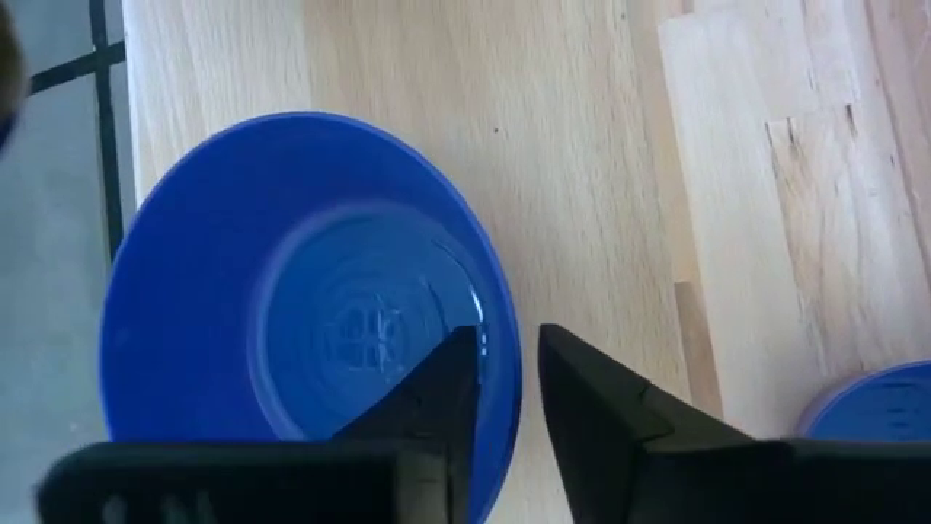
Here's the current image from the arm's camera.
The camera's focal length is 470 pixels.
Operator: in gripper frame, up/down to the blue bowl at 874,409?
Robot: 8.6 cm down
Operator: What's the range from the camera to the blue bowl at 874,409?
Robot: around 22.5 cm
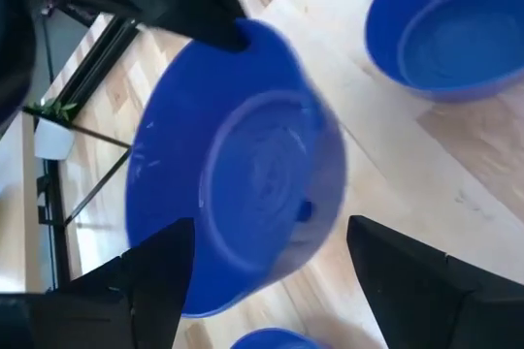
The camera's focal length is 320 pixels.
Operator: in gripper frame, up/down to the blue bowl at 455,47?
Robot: 6.8 cm up
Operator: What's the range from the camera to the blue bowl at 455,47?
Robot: around 24.0 cm
